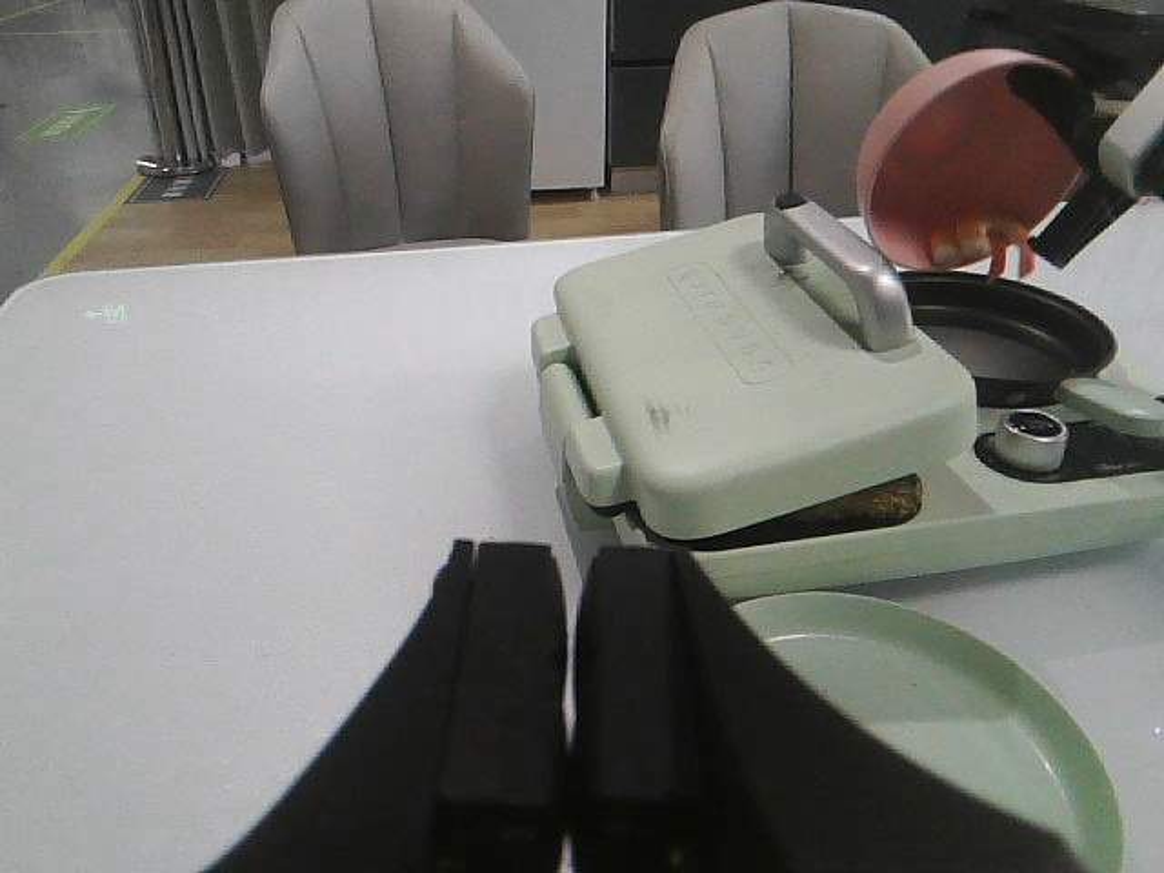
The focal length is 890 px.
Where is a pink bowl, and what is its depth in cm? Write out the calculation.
Location: (955, 150)
Opposite edges: (933, 68), (996, 215)
Size in the image = sqrt((996 - 933)^2 + (215 - 68)^2) = 160 px
Physical size ≈ 9.7 cm
Depth = focal length * physical size / size in the image = 890 * 9.7 / 160 = 54.0 cm
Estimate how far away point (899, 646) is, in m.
0.424
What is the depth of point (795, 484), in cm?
39.9
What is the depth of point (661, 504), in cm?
39.9
